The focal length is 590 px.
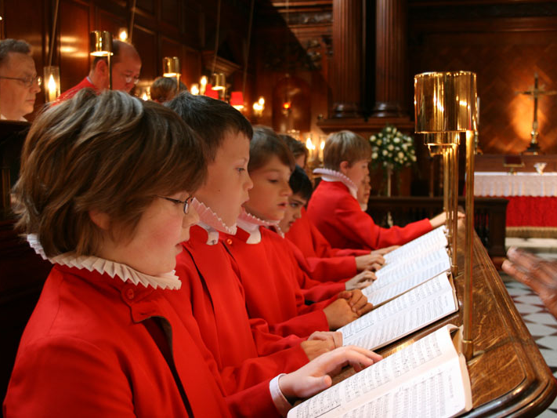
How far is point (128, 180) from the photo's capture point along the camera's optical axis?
2.96 ft

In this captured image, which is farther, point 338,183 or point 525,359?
point 338,183

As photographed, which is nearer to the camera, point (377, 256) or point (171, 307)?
point (171, 307)

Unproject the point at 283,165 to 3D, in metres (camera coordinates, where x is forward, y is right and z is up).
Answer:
(2.03, 0.02, 0.15)

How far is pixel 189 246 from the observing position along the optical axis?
1.45 m

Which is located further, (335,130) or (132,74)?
(335,130)

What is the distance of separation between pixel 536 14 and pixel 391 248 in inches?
349

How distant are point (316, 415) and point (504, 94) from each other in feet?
34.8

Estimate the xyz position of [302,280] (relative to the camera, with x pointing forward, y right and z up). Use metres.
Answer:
(2.61, 0.11, -0.32)

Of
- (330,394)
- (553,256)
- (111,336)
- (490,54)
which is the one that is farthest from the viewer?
(490,54)

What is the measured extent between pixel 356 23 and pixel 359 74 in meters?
0.75

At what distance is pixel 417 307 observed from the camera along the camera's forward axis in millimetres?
1477

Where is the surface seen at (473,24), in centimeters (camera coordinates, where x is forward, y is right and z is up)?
(1036, 345, 325)

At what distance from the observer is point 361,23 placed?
28.7 ft

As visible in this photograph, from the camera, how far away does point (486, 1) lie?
33.2ft

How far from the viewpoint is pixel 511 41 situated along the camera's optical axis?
1038 cm

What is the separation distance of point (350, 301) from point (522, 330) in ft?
2.82

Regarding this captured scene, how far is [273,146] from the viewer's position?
203 centimetres

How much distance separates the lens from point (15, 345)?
4.48 ft

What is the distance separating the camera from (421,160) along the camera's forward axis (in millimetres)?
10141

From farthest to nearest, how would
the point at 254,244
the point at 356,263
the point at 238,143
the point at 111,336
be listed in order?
the point at 356,263 → the point at 254,244 → the point at 238,143 → the point at 111,336

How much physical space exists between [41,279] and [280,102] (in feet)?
31.8

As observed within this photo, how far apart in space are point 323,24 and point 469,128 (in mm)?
9824
